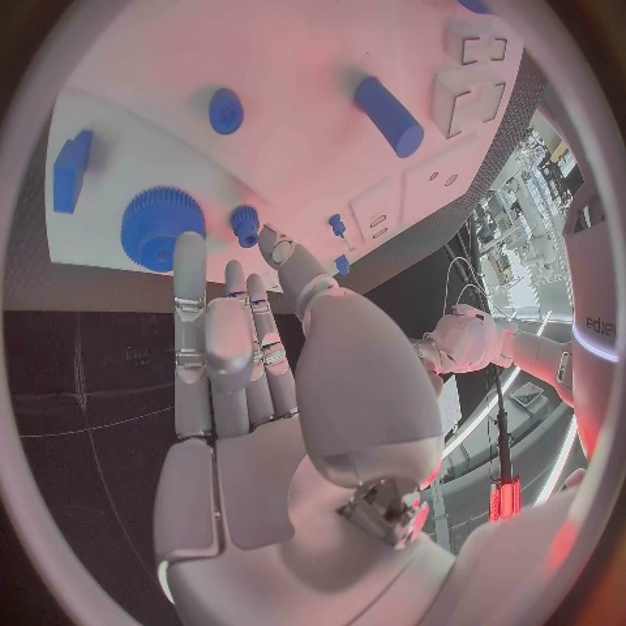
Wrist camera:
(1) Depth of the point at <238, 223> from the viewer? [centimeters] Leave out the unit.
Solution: 12.3
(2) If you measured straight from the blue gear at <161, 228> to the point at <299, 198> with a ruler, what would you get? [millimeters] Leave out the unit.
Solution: 102
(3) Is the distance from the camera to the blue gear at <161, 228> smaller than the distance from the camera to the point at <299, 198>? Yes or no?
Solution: yes
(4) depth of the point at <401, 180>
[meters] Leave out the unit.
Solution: 0.163
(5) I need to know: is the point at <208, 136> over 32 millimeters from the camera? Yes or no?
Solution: yes
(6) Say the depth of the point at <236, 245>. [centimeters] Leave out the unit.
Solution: 16.0
